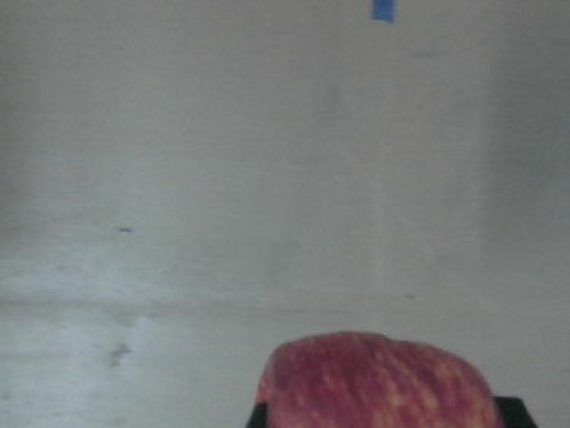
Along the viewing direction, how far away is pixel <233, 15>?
32.0 centimeters.
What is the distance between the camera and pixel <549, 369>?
34.3 centimeters.
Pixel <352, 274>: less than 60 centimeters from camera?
Yes.
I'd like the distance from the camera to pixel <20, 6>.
32.3 centimeters.
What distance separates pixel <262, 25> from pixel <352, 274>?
12.5 centimeters.
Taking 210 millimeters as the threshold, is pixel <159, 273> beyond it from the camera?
Yes.
